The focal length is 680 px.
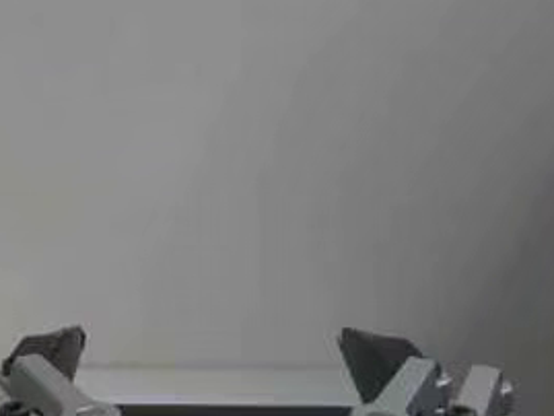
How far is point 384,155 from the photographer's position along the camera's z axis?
0.751 metres

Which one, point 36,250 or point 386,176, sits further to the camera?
point 386,176

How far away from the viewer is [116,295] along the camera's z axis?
680mm

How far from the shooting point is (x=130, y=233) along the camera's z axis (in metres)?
0.679

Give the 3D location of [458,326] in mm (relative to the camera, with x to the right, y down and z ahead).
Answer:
(198, 131, 793)

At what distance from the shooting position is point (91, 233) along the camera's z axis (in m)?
0.667

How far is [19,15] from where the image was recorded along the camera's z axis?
0.632m

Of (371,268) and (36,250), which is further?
(371,268)

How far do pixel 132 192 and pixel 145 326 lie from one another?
0.457ft

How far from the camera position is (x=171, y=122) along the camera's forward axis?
68.1cm

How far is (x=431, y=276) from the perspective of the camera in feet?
2.556

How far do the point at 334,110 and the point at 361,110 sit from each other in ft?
0.099

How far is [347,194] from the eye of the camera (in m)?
0.742

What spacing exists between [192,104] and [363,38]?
0.198 m

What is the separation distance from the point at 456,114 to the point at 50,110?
0.437m

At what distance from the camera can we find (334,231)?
29.20 inches

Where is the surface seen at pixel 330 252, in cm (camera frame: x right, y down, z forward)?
(5.5, 4.7, 74.2)

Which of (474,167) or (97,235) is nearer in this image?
(97,235)

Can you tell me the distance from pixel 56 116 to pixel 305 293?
1.052 ft

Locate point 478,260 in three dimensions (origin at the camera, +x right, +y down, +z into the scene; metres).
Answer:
(0.222, 0.058, 0.794)

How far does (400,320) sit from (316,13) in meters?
0.345
